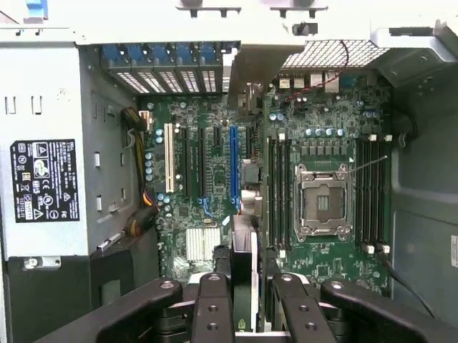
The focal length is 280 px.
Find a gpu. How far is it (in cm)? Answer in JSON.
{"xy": [242, 250], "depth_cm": 12.2}
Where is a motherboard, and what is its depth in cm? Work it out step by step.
Position in the image: (207, 236)
Endpoints: (146, 186), (388, 182)
Apparent span = √((388 − 146)² + (186 − 182)²) = 242 px
Physical span ≈ 31.5 cm
Depth = focal length × physical span ÷ apparent span = 280 × 31.5 ÷ 242 = 36.4 cm
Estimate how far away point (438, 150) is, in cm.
28.5
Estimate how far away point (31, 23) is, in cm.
21.2
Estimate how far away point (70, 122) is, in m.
0.21
